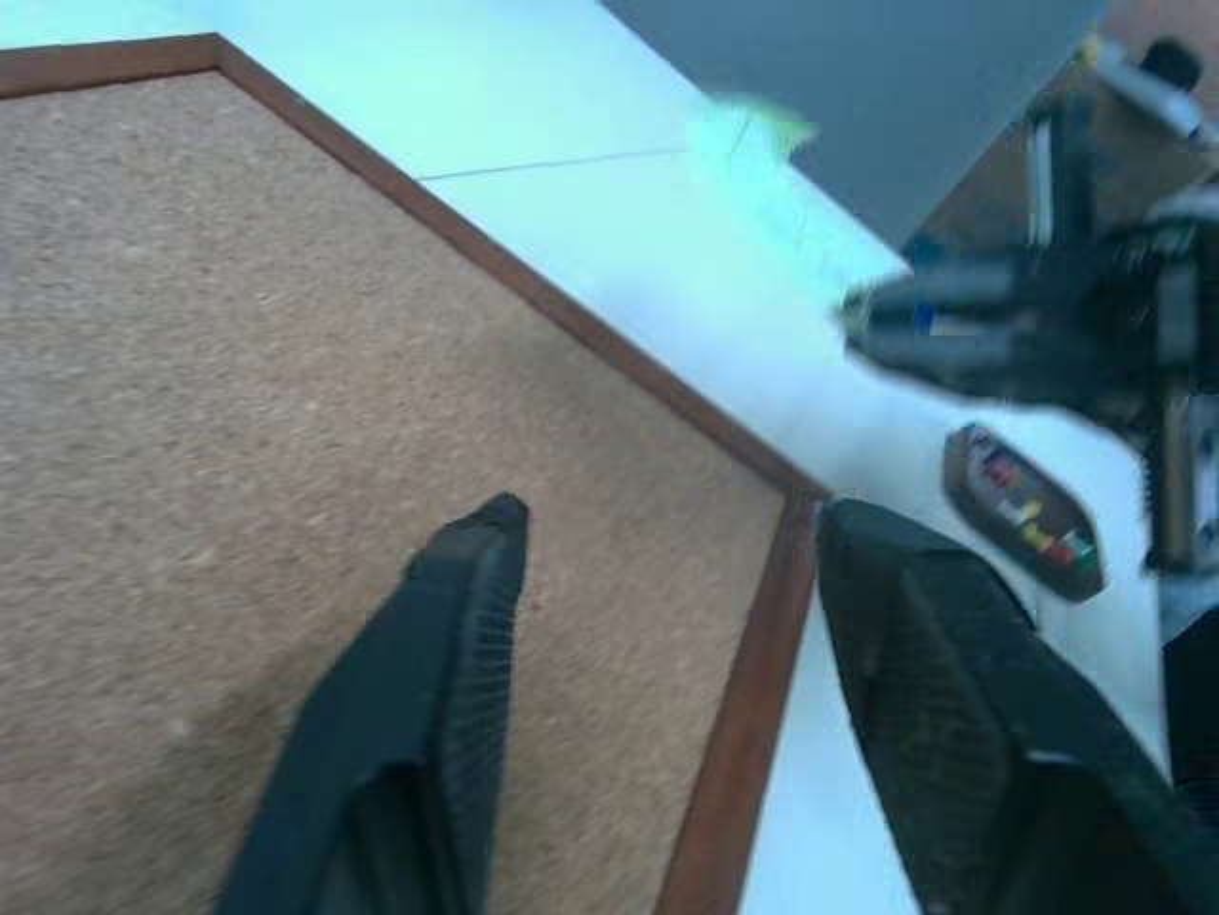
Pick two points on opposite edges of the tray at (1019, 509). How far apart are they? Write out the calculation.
True span ≈ 9.9 cm
Edges: (946, 448), (1104, 580)
Span in the image = √((1104 − 946)² + (580 − 448)²) = 206 px
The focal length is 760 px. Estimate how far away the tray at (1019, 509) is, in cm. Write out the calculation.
Distance from the camera = focal length × true span ÷ span in the image = 760 × 9.9 ÷ 206 = 36.5 cm
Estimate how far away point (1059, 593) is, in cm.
36.9
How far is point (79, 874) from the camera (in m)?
0.112
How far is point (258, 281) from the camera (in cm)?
21.1
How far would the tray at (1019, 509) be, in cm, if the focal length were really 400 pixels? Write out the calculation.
Distance from the camera = focal length × true span ÷ span in the image = 400 × 9.9 ÷ 206 = 19.2 cm
